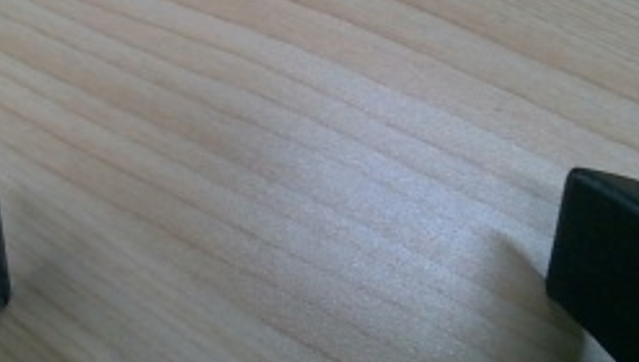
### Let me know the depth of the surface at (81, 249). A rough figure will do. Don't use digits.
ten centimetres

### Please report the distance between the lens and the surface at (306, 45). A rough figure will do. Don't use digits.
twelve centimetres

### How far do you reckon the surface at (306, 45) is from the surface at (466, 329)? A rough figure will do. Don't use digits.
six centimetres

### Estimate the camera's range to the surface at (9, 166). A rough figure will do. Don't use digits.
ten centimetres

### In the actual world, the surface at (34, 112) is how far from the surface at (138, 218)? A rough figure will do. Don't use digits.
three centimetres

